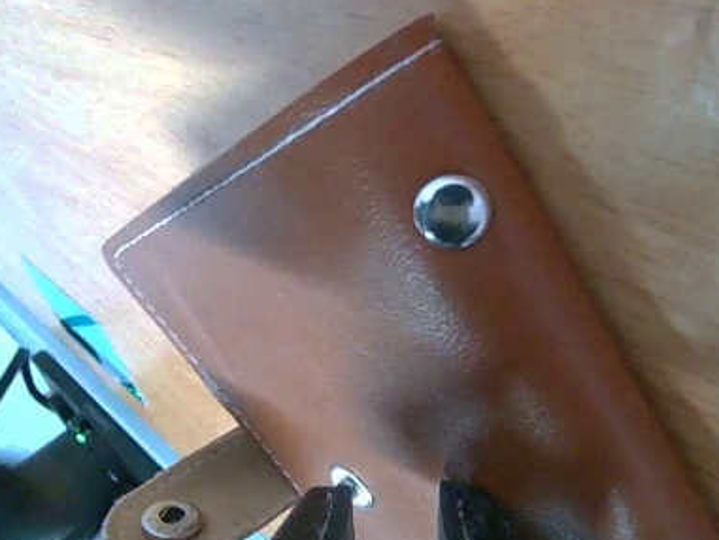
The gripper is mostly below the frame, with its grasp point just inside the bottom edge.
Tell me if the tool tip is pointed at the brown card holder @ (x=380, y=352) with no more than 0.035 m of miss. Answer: yes
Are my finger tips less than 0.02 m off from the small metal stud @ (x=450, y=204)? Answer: no
